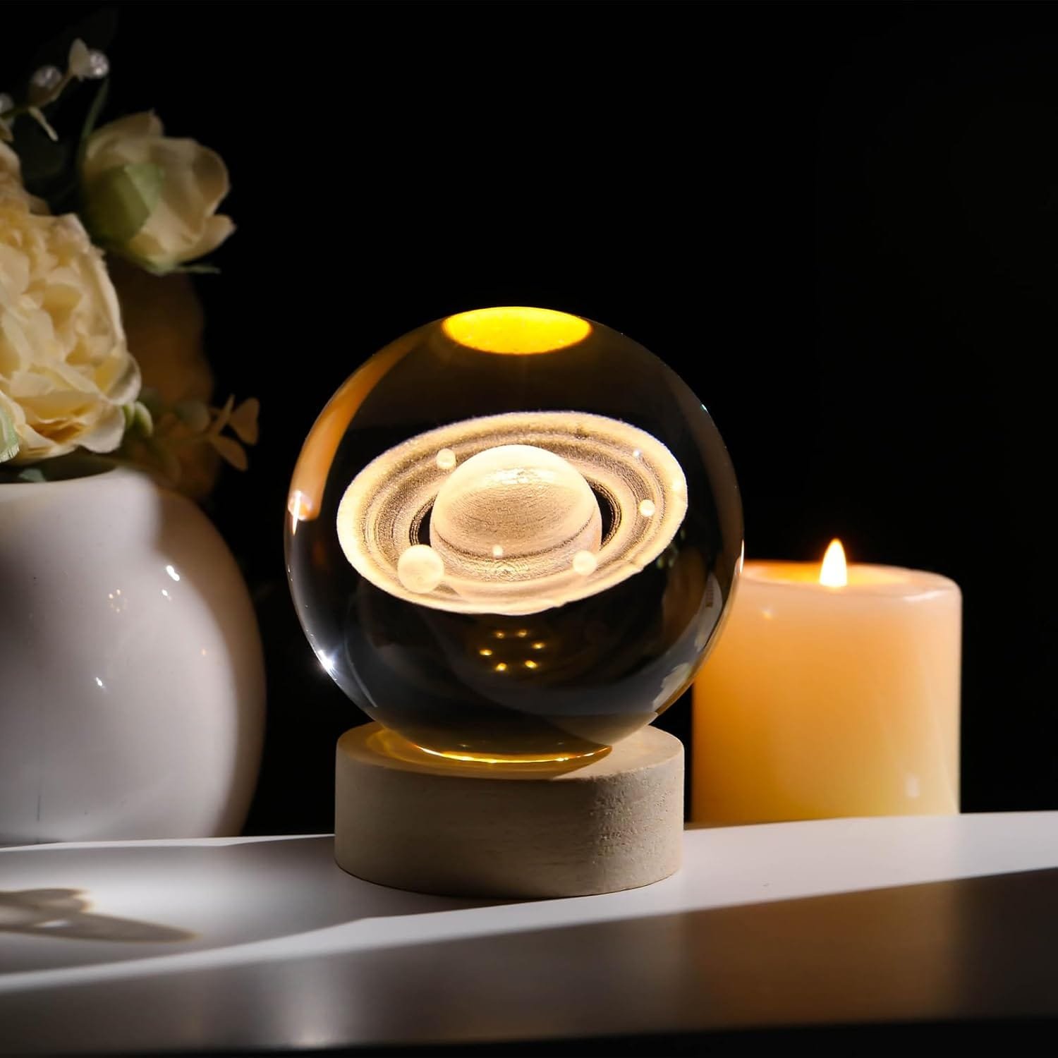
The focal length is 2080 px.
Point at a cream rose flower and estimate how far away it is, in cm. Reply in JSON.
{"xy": [154, 194], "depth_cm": 42.4}
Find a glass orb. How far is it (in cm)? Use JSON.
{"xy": [514, 537], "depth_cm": 36.8}
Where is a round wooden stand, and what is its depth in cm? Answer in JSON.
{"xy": [509, 819], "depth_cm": 37.1}
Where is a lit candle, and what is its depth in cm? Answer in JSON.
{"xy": [829, 695], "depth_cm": 43.1}
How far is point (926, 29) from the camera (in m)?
0.484
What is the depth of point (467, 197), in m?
0.474
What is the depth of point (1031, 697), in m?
0.499
